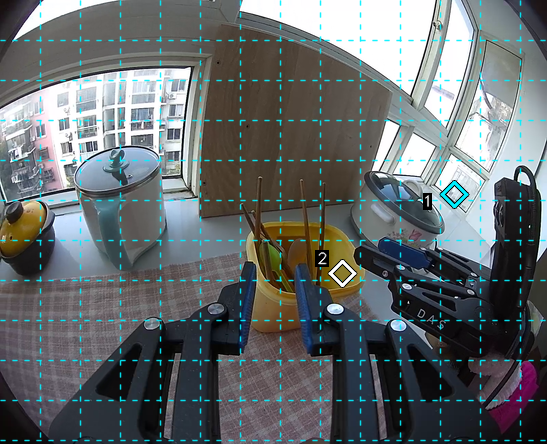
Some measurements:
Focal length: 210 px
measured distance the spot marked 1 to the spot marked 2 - 159.1 centimetres
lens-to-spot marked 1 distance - 117.7 centimetres
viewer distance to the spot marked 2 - 28.7 centimetres
